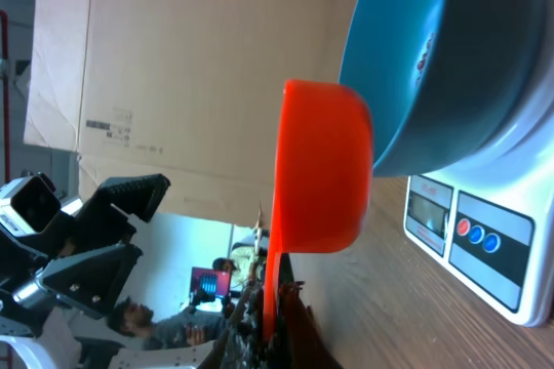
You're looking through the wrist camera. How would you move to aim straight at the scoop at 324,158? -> Right by 1.3 cm, up by 3.8 cm
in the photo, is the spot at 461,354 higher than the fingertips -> No
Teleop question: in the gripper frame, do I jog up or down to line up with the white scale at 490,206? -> Down
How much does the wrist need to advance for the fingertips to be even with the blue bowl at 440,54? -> 7.5 cm
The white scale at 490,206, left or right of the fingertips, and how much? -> Right by 12.9 cm
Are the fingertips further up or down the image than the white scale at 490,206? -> Down
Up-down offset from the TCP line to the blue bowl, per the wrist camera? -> Up by 6.2 cm
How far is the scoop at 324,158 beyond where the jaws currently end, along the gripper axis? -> 1.8 cm
